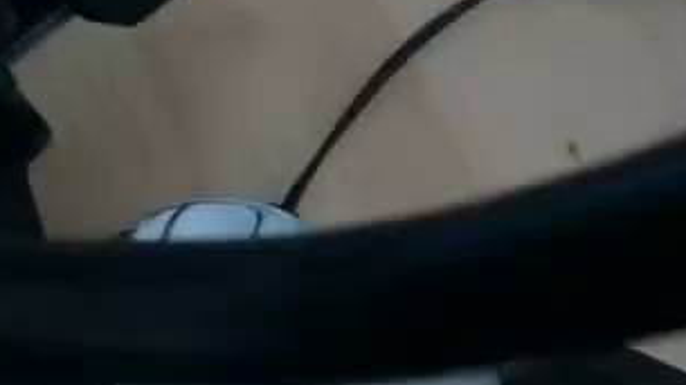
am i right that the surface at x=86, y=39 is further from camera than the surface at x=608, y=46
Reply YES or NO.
NO
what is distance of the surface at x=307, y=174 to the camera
~242 millimetres
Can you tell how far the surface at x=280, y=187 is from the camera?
~240 millimetres
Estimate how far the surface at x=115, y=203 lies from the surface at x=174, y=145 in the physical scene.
~27 millimetres
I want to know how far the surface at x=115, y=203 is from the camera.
~229 millimetres
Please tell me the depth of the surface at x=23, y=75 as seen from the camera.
~227 millimetres
